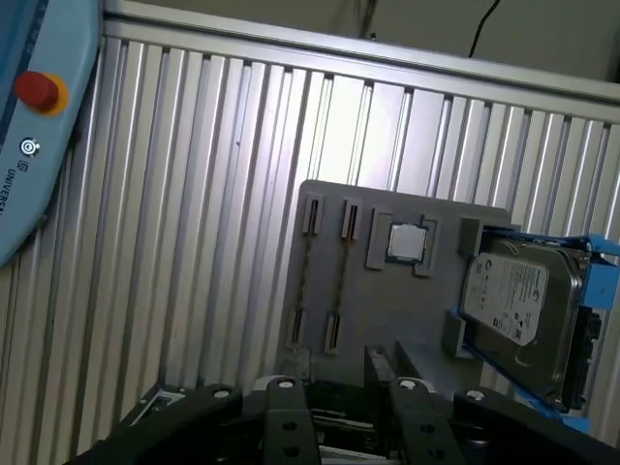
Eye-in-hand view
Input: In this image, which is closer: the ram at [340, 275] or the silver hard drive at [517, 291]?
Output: silver hard drive
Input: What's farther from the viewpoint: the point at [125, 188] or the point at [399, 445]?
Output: point at [125, 188]
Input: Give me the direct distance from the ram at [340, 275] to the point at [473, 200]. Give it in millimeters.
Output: 150
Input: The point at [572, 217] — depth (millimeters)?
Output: 376
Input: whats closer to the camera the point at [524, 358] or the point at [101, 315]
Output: point at [524, 358]
